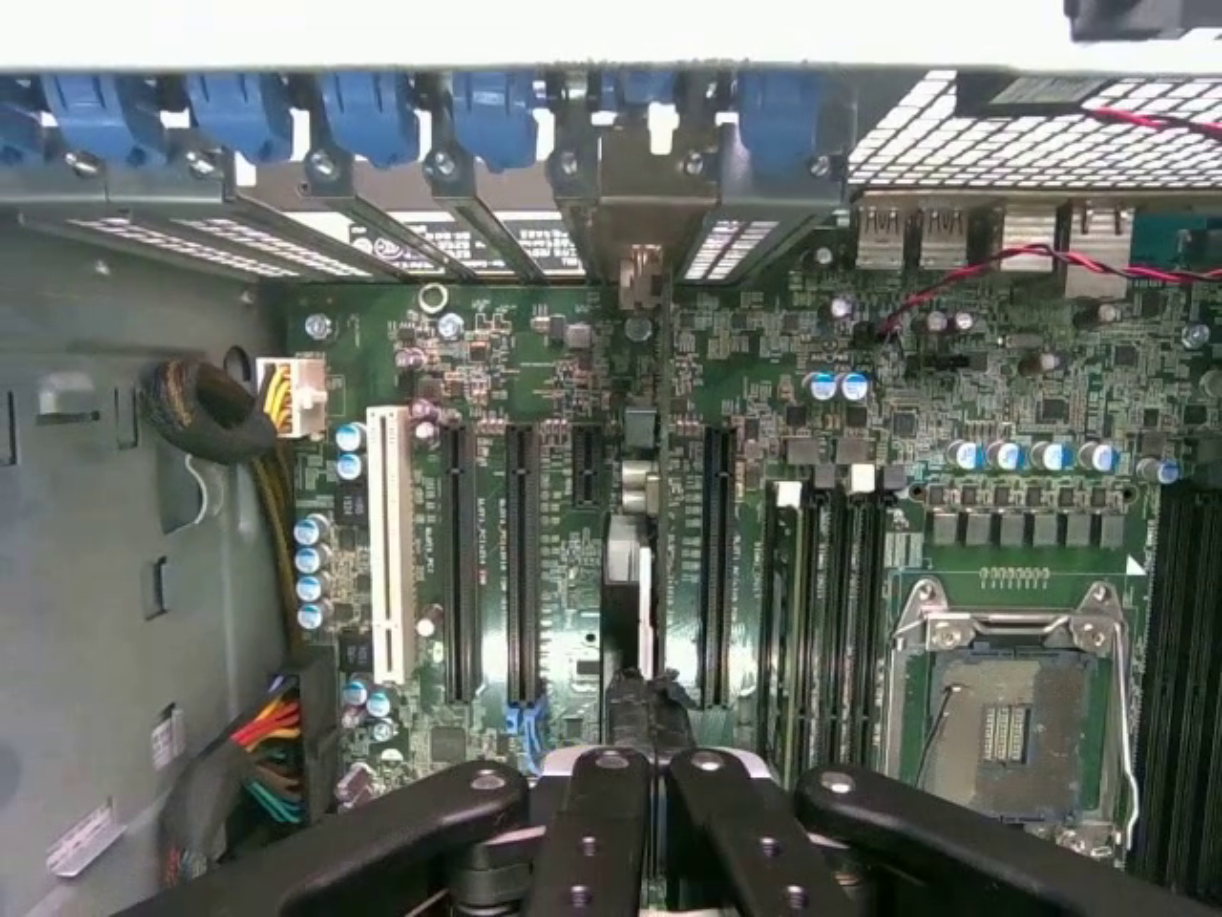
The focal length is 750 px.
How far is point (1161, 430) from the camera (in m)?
0.231
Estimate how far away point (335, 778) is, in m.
0.245
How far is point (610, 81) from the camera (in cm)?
11.5
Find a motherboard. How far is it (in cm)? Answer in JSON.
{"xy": [884, 568], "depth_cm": 23.8}
